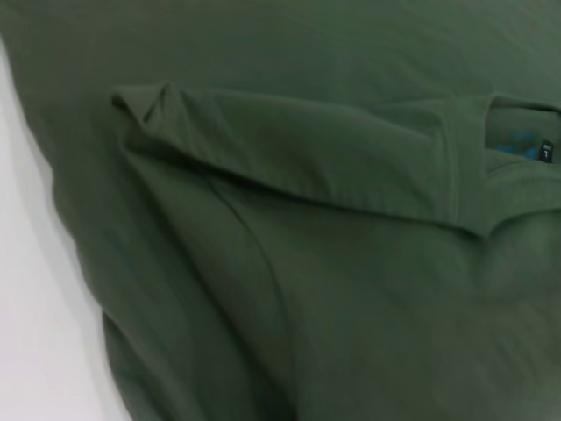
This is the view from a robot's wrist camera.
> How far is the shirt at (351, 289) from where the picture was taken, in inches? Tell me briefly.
The shirt at (351, 289) lies at roughly 9.8 inches from the camera.
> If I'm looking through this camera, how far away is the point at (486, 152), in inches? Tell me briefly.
The distance between the lens and the point at (486, 152) is 13.5 inches.
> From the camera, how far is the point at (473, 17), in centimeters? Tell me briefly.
The point at (473, 17) sits 44.1 centimeters from the camera.
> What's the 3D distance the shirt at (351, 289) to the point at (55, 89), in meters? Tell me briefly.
distance from the shirt at (351, 289) to the point at (55, 89) is roughly 0.170 meters
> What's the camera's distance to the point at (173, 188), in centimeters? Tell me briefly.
The point at (173, 188) is at a depth of 24.2 centimeters.
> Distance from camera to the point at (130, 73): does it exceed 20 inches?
nope
